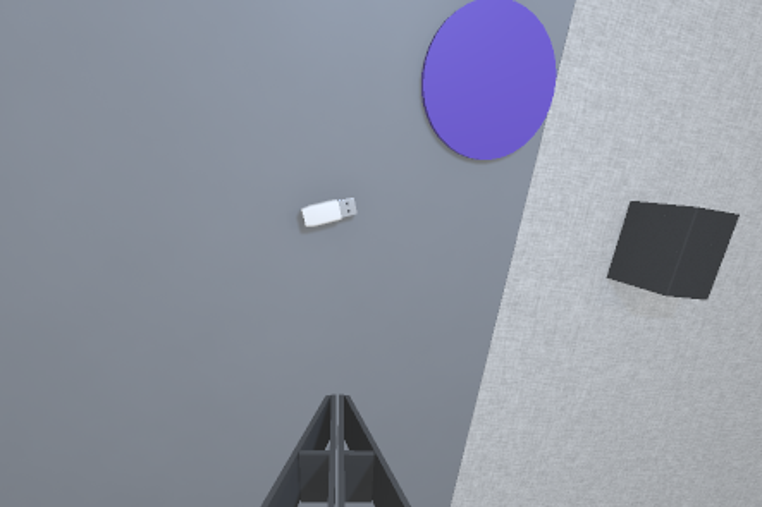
Report the horizontal and vertical correction that brings the gripper in line with point (255, 50).
[A] left by 5.1 centimetres, up by 11.2 centimetres [B] left by 5.1 centimetres, down by 11.2 centimetres [C] right by 5.1 centimetres, down by 11.2 centimetres [D] right by 5.1 centimetres, up by 11.2 centimetres
[A] left by 5.1 centimetres, up by 11.2 centimetres
how far is the coaster at (489, 79) off the gripper line vertically in the hand cam
[A] up by 9.7 centimetres [B] down by 9.7 centimetres
[A] up by 9.7 centimetres
What's the lateral misalignment of the coaster at (489, 79) relative to the jaws?
[A] right by 10.5 centimetres [B] left by 10.5 centimetres
[A] right by 10.5 centimetres
With 47 centimetres more along my pointing direction, would I still be short of the coaster at (489, 79)?
[A] Yes [B] No
[B] No
